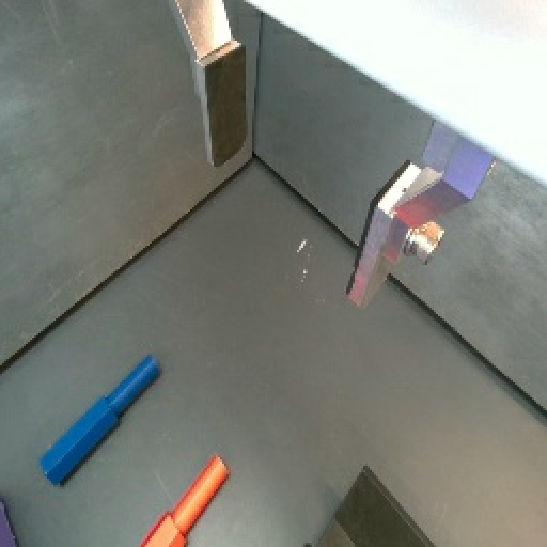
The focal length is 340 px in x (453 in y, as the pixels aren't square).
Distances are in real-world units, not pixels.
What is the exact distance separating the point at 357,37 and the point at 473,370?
30.9 cm

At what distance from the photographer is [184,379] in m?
0.304

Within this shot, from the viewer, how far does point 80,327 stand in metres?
0.328

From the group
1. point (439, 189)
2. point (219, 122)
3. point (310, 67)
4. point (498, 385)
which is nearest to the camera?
point (439, 189)

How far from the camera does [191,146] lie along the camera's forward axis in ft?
1.274

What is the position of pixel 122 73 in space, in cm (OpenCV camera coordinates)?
(-15.0, -15.8, 34.5)

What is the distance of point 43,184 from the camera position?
313mm

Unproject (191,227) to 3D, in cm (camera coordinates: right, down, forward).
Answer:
(-8.8, -4.2, 38.9)

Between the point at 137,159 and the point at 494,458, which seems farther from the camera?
the point at 137,159

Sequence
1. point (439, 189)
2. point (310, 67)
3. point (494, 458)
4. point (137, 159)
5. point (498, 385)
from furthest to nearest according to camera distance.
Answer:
point (310, 67) → point (137, 159) → point (498, 385) → point (494, 458) → point (439, 189)

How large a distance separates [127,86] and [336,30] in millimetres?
335

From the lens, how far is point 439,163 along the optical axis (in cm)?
9.9

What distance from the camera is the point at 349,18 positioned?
7.2 centimetres

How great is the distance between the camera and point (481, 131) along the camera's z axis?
64mm

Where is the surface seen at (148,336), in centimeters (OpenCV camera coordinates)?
(-11.5, 4.4, 32.4)

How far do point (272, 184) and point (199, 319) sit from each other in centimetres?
16.4

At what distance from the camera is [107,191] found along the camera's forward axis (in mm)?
342

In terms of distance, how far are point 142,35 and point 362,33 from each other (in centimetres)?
35.5

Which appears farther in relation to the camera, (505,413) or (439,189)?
(505,413)

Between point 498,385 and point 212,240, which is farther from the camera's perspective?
point 212,240

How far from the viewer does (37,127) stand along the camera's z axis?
309mm

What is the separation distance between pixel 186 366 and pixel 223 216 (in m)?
0.145

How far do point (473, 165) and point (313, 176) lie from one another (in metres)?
0.314
